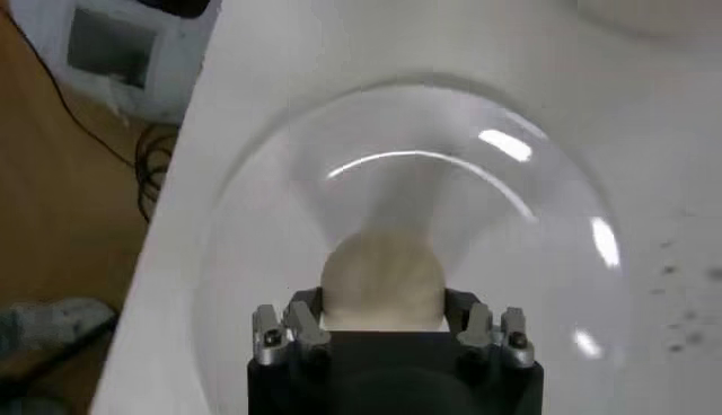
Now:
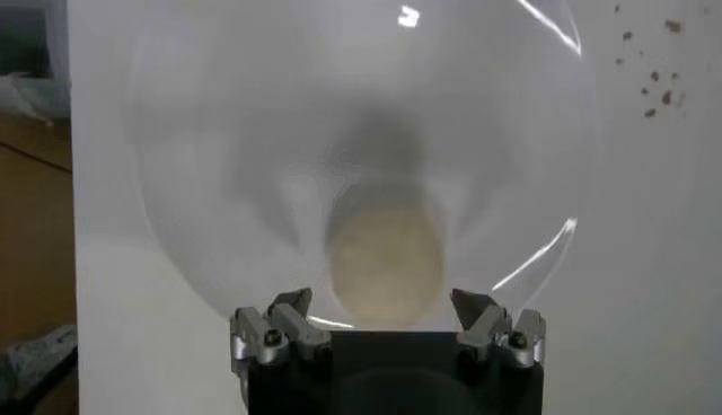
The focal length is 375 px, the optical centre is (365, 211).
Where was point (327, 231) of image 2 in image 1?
hidden
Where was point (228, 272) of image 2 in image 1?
[244, 383]
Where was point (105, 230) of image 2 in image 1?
[151, 313]
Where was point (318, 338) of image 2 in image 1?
on the gripper
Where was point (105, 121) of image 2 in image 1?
[182, 221]
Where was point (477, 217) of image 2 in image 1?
hidden
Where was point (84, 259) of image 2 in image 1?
[125, 333]
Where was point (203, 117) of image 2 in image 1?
[266, 244]
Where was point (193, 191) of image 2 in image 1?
[237, 304]
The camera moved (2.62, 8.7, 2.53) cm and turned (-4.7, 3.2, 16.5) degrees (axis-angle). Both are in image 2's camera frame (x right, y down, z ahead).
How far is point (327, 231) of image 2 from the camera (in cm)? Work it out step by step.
Same point in image 1: hidden, so can't triangulate
Depth by eye: about 27.1 cm
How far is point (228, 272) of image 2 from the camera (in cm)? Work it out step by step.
Same point in image 1: (244, 383)
Lens distortion: small
Corrected for the turn = (244, 383) rotated by (4.7, -3.2, -16.5) degrees = (275, 379)
Shift in y = 379 - 272 = 107 px
Pixels from centre = 379 - 211 = 168 px
Depth = (focal length * move down - pixels from centre * move ahead) / shift = (375 * 8.7 - 168 * 2.53) / 107 = (3262.5 - 425.04) / 107 = 2837.46 / 107 = 26.5 cm
